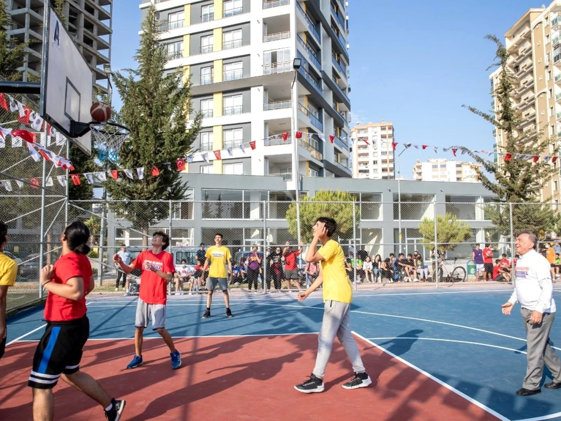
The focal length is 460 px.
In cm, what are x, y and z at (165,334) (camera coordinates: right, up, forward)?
(-161, -174, 642)

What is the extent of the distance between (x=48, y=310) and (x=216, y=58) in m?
37.0

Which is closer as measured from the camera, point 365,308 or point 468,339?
point 468,339

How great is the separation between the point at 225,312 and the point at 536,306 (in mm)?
7871

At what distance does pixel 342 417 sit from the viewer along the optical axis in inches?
185

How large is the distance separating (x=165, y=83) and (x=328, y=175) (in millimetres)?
27931

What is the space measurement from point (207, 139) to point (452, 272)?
2440cm

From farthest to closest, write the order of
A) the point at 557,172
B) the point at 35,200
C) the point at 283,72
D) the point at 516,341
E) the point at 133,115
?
1. the point at 283,72
2. the point at 557,172
3. the point at 133,115
4. the point at 35,200
5. the point at 516,341

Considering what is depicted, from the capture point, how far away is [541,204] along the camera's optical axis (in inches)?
745

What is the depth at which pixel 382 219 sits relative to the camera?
36.8 metres

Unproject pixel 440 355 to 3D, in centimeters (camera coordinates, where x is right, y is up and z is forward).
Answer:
(251, -228, 726)

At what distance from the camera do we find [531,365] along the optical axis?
17.9ft

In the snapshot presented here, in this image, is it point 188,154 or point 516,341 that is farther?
point 188,154

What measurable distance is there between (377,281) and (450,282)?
3.07 meters

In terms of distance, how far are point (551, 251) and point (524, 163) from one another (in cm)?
517

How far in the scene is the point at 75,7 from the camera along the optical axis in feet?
176

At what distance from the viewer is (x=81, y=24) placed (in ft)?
181

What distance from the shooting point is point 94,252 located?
139 feet

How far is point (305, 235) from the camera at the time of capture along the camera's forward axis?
27683mm

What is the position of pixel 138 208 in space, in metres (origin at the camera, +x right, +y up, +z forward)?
(-5.72, 0.09, 18.46)

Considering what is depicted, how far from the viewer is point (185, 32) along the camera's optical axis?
39.2 m

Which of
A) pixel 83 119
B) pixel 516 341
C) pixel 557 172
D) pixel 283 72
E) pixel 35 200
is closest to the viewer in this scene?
pixel 83 119
